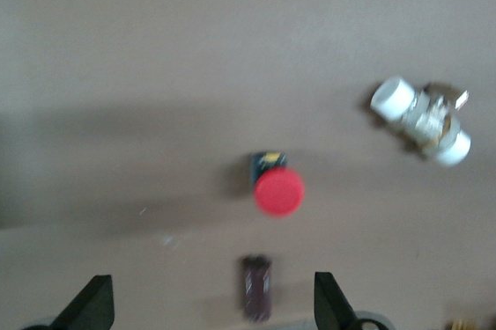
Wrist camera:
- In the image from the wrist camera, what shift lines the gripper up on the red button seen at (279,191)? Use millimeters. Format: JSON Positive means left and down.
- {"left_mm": -43, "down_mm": -23}
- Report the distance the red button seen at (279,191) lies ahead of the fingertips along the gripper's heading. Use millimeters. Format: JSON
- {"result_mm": 104}
